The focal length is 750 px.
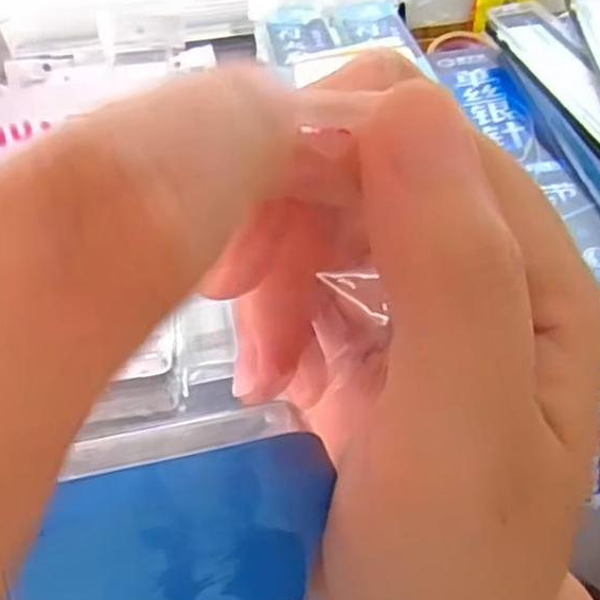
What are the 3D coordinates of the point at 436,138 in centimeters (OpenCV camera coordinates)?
(1.8, -2.1, 9.8)

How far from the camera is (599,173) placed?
1.765 feet

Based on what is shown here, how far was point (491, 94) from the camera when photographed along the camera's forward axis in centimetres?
67.4

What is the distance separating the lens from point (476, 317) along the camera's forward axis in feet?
0.32

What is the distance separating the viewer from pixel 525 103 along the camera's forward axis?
0.64 m

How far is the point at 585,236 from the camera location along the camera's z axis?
52.0 cm

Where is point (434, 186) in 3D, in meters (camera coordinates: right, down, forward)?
(0.018, -0.015, 0.098)

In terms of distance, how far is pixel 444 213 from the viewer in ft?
0.32

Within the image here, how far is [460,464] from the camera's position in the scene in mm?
102

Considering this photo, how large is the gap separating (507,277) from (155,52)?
26.59 inches

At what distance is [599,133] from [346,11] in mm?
275

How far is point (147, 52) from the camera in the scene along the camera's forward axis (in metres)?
0.71

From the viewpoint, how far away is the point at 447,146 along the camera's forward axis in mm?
98

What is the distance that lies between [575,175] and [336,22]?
0.878 feet

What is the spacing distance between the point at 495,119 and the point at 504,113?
11 millimetres

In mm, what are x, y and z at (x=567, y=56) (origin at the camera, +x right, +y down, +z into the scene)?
(234, -212, 645)
